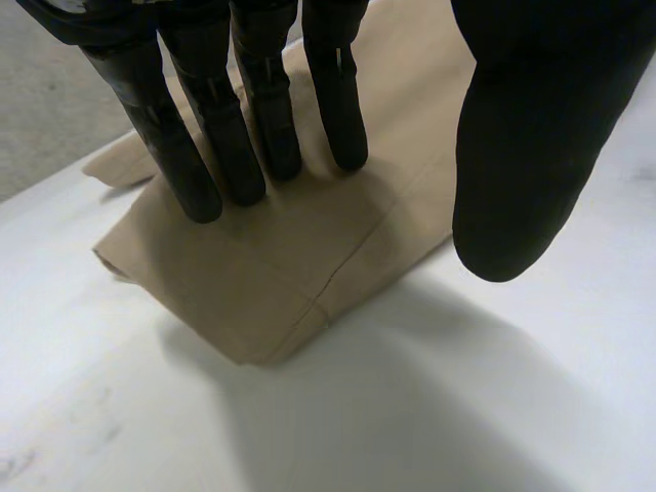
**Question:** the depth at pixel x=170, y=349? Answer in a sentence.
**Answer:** The range from the camera to pixel x=170, y=349 is 18.1 cm.

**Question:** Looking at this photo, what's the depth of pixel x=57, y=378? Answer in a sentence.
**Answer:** The distance between the lens and pixel x=57, y=378 is 19.3 cm.

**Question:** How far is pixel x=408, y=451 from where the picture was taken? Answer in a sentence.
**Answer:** Pixel x=408, y=451 is at a depth of 11.8 cm.

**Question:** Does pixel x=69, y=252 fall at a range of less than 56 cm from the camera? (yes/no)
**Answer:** yes

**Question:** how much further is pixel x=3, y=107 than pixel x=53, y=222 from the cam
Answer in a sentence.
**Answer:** Pixel x=3, y=107 is more remote from the camera than pixel x=53, y=222 by 16.9 cm.

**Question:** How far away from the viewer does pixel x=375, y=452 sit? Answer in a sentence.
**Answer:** Pixel x=375, y=452 lies at roughly 12.1 cm from the camera.

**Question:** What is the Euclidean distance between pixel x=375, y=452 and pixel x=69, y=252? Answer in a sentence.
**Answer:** The vector from pixel x=375, y=452 to pixel x=69, y=252 has a length of 29.5 cm.

